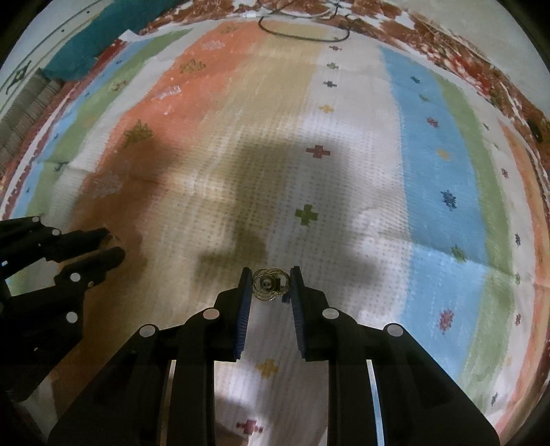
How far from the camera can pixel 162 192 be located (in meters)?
0.157

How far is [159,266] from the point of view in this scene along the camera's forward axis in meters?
0.139

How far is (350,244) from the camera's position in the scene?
141 mm

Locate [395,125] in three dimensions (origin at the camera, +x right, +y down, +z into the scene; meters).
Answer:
(0.130, -0.106, 0.182)

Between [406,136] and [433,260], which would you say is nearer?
[433,260]

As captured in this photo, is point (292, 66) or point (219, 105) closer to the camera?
point (219, 105)

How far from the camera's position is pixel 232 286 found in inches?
5.32

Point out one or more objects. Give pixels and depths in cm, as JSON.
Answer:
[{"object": "ornament", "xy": [270, 285], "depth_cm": 11.4}]

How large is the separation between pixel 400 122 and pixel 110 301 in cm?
33.1

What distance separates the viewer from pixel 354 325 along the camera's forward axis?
0.071 m

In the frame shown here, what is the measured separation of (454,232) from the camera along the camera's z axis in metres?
0.143

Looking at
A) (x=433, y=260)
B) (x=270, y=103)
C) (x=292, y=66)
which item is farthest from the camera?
(x=292, y=66)

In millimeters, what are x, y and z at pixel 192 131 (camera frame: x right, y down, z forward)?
(-78, -88, 177)

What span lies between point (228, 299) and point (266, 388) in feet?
0.273

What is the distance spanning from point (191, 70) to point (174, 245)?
23.6cm

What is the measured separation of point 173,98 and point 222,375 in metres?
0.275

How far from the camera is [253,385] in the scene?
0.113 metres

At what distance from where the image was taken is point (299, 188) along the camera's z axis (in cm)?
15.6
